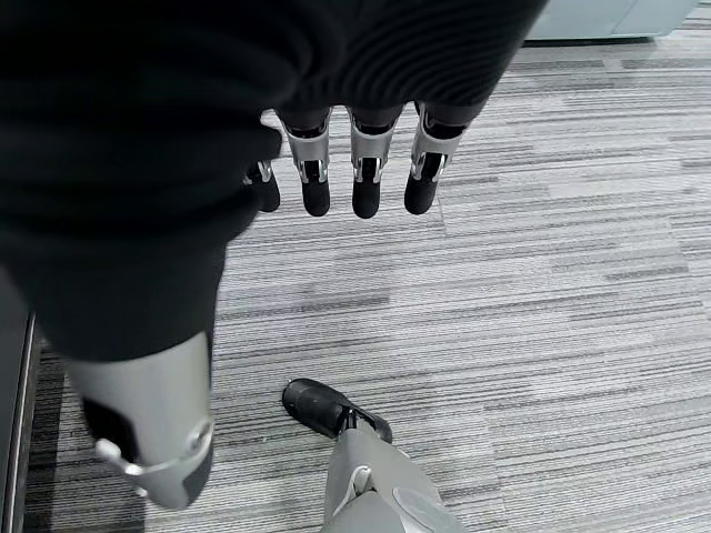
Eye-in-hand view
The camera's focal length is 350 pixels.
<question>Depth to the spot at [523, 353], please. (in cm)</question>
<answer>around 59.2cm</answer>
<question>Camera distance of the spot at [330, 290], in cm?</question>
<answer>around 61.4cm</answer>
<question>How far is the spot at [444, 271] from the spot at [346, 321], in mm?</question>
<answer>around 201mm</answer>
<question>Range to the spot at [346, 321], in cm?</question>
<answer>around 59.9cm</answer>
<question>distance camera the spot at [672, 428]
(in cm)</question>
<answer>around 56.4cm</answer>
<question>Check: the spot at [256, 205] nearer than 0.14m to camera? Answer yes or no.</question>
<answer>yes</answer>
